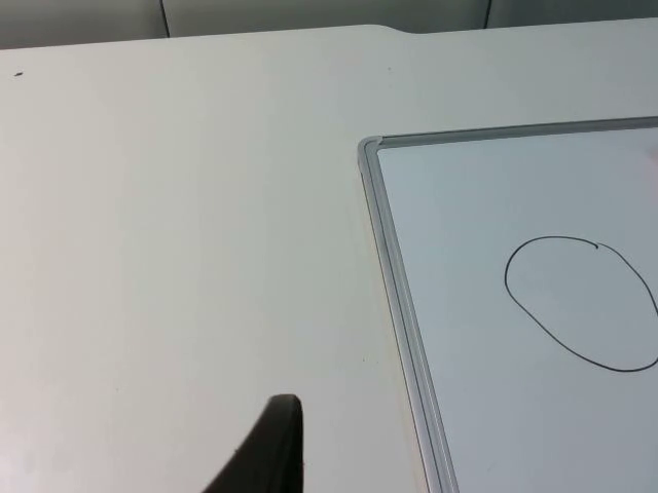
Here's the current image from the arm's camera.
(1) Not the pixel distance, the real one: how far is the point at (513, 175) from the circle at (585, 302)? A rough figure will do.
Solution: ~15 cm
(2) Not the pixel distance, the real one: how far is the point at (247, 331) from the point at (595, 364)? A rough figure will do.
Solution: ~24 cm
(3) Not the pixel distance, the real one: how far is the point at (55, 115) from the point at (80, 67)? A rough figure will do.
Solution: ~9 cm
